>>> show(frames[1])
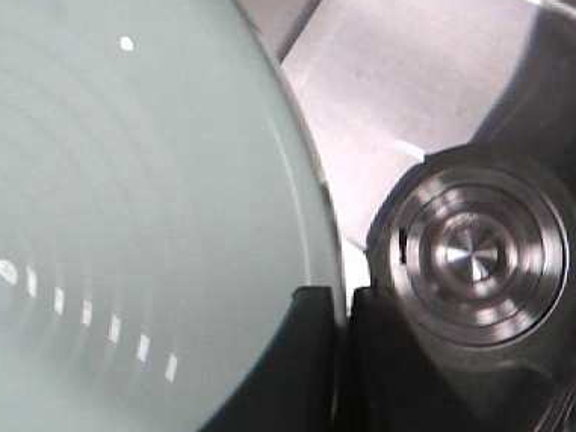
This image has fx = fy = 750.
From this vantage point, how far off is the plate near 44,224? 16.5 cm.
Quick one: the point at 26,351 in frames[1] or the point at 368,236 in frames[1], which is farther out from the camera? The point at 368,236 in frames[1].
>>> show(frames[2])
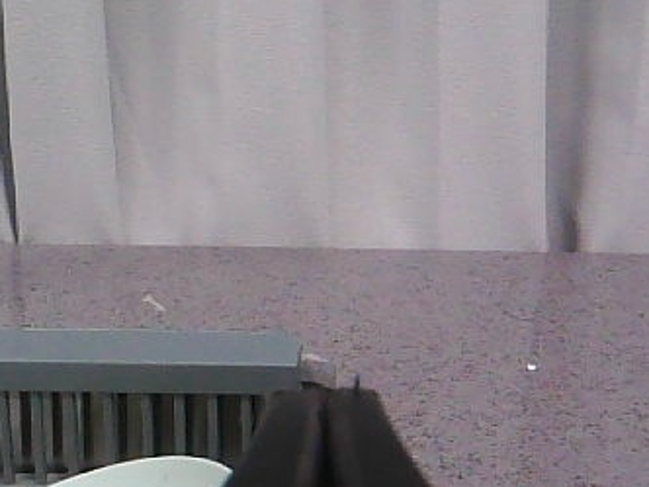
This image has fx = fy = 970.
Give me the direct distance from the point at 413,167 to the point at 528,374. 20.8 cm.
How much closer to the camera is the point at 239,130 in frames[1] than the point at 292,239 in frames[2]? 52.0 cm.
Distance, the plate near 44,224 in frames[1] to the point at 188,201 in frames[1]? 3.5 cm.
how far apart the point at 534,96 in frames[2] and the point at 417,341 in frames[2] 20.1 cm.
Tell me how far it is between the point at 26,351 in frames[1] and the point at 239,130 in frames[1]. 7.3 cm.
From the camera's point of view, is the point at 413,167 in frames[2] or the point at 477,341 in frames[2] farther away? The point at 413,167 in frames[2].
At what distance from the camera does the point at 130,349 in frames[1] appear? 16.2 cm.
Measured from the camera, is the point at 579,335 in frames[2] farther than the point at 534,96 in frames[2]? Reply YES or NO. NO.
